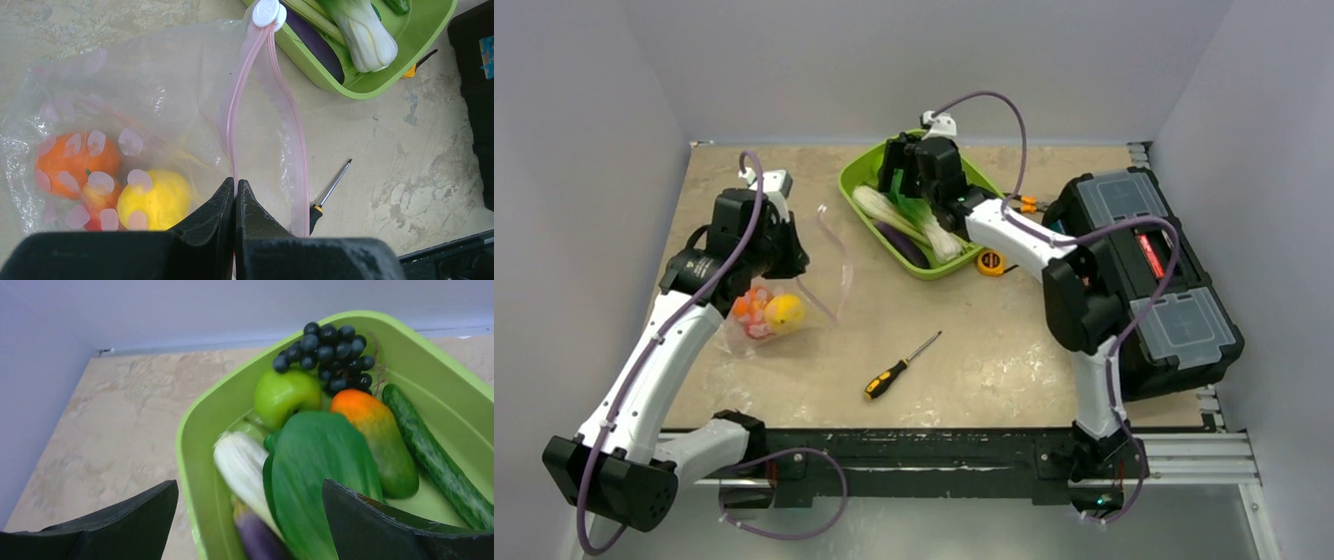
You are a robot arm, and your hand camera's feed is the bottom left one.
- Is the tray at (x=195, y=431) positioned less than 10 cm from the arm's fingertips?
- No.
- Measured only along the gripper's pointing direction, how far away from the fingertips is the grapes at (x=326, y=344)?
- 16.1 cm.
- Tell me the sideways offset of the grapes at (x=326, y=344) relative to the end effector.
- Right 8.2 cm.
